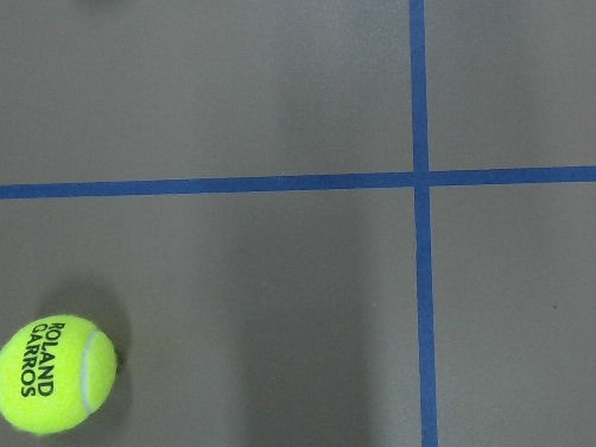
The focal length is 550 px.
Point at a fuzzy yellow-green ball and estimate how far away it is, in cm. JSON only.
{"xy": [55, 372], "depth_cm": 31.4}
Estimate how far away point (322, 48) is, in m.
0.381
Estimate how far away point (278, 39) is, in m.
0.384
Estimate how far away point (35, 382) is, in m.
0.310
